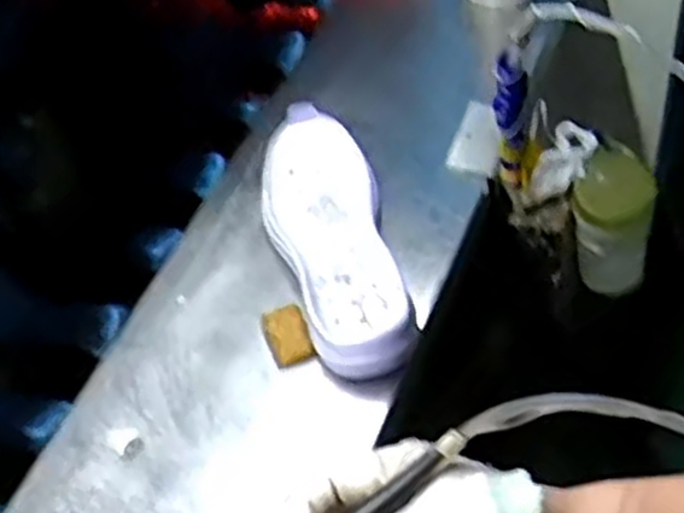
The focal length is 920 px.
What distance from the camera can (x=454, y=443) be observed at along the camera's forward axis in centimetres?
41.0

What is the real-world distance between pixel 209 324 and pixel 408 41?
554mm

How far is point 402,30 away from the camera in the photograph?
1.165 metres

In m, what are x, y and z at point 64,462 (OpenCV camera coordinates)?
(-0.204, 0.154, 0.714)

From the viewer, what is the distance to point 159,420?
0.720 metres

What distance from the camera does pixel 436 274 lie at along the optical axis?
0.787 metres

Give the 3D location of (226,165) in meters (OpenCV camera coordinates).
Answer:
(-0.111, -0.088, 0.921)

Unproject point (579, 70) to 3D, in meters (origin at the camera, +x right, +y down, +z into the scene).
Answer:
(0.285, -0.223, 1.081)

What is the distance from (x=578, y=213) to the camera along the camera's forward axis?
839mm

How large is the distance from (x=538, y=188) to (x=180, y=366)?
36.3 centimetres

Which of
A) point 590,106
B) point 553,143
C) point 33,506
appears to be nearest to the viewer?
point 33,506

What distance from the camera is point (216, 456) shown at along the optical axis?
2.296 feet

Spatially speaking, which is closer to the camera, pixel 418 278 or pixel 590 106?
pixel 418 278

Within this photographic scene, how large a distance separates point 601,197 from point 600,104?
351 millimetres

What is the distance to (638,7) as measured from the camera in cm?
113.4

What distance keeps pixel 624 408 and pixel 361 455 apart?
12.04 inches

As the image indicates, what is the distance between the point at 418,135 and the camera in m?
0.975

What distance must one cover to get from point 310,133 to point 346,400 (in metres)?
0.254

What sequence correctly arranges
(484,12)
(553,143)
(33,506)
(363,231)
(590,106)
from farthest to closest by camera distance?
(590,106), (484,12), (553,143), (363,231), (33,506)

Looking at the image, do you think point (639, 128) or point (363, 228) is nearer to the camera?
point (363, 228)

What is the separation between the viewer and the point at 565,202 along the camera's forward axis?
84.7 cm

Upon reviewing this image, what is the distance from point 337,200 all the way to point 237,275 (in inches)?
4.27

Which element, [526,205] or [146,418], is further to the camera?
[526,205]
